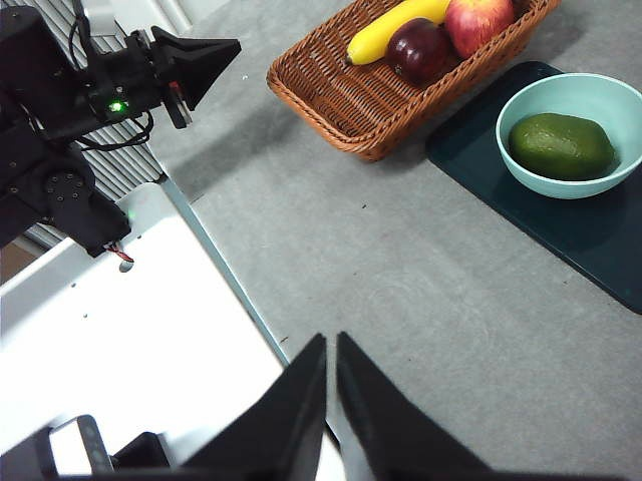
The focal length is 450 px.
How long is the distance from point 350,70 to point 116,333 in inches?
15.96

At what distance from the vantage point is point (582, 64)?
476mm

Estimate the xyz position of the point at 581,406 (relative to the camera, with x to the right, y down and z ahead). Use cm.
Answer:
(18.2, 12.1, 32.8)

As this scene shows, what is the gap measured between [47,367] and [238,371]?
224 mm

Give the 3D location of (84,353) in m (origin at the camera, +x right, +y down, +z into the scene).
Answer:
(-0.256, 0.120, 0.477)

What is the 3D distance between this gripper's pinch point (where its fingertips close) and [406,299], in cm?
29.1

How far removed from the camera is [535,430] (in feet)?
1.080

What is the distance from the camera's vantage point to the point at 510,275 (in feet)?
1.278

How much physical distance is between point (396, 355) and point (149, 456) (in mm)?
224

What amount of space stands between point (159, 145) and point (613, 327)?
55.4 cm

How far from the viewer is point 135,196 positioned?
576 mm

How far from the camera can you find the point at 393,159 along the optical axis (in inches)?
19.18

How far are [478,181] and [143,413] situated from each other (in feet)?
1.266

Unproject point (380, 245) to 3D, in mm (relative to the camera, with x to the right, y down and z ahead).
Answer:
(50, 6, 439)

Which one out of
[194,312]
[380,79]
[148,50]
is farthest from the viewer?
[380,79]

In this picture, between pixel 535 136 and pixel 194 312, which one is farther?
pixel 194 312

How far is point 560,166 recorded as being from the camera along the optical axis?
38.3 centimetres

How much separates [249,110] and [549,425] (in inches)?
19.03

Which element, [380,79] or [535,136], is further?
[380,79]

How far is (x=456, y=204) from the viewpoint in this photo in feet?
1.437

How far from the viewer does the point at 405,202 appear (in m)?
0.456

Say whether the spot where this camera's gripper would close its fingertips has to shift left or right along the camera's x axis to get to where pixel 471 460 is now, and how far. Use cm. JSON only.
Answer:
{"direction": "right", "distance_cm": 2.1}

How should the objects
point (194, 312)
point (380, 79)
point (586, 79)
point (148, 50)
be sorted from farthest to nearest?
point (380, 79)
point (194, 312)
point (148, 50)
point (586, 79)

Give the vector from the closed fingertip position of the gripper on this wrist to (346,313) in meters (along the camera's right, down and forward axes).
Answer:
(0.015, 0.039, 0.292)

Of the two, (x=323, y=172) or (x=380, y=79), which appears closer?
(x=323, y=172)

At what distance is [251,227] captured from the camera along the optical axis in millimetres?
498

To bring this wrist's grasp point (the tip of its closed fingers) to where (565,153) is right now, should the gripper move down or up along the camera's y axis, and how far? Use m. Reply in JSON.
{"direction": "up", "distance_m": 0.100}
